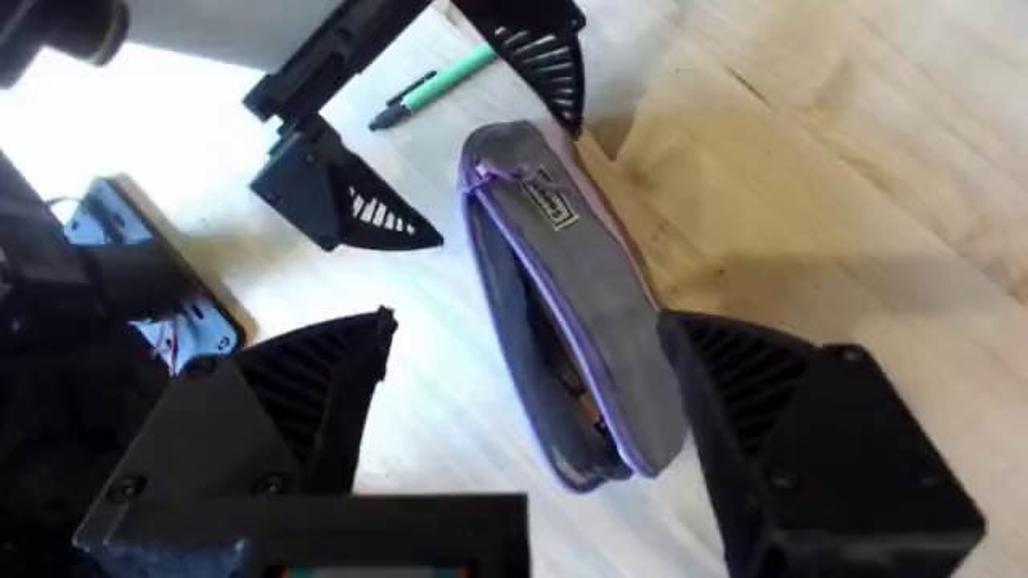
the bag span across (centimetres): 8.8
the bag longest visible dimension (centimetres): 22.0
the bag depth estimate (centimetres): 30.0
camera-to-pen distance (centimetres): 41.1
